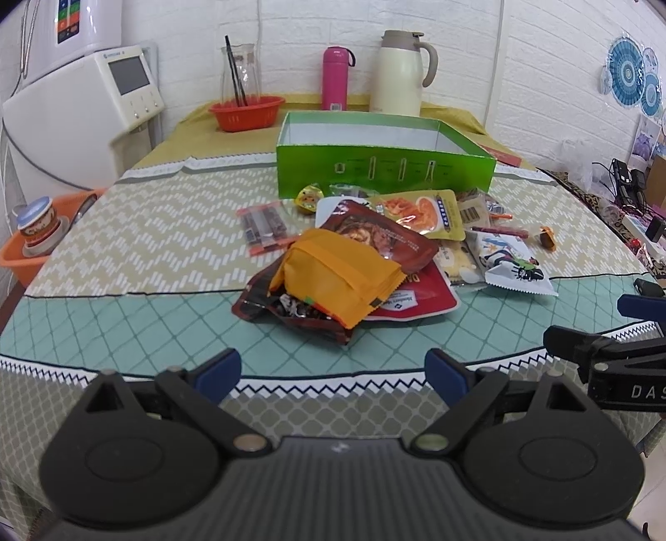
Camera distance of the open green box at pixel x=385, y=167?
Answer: 34.9 centimetres
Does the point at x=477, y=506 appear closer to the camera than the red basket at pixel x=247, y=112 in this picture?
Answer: yes
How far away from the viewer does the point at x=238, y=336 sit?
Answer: 21.2 centimetres
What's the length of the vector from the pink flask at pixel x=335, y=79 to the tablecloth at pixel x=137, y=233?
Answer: 59.4 centimetres
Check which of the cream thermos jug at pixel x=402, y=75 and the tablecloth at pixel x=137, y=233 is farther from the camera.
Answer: the cream thermos jug
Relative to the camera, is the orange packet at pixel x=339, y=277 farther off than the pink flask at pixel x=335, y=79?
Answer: no
